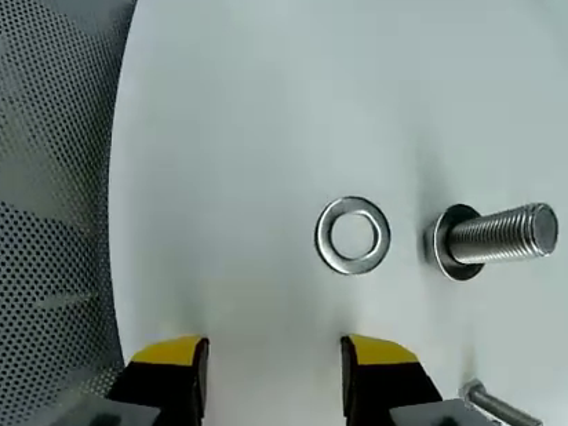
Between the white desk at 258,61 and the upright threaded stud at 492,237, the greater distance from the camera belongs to the white desk.
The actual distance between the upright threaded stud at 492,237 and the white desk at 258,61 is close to 14.5 centimeters.
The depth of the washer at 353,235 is 13.3 centimeters.
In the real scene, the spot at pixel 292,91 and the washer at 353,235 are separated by 8.0 centimeters, point to point.
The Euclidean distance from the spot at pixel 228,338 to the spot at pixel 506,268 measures 16.0 centimeters.
